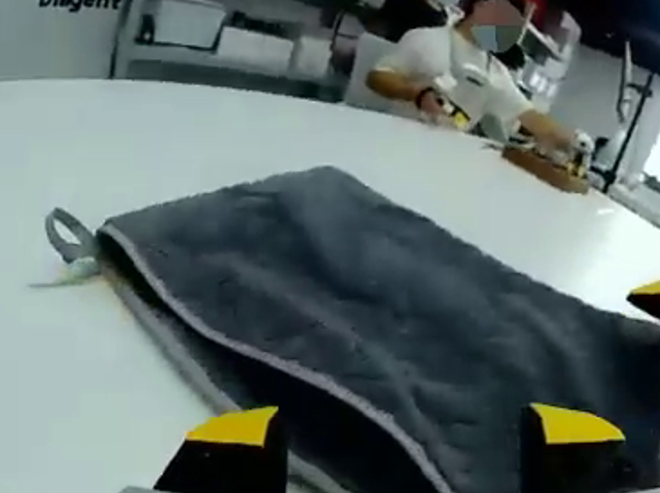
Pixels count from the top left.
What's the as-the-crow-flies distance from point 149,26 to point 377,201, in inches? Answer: ~78.9 in.
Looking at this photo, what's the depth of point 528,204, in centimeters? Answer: ~66.7 cm.
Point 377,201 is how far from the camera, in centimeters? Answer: ~30.2 cm.
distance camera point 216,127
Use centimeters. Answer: ~51.3 cm.
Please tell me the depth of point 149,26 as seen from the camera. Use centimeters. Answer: ~161.7 cm.
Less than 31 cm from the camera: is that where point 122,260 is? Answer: Yes.
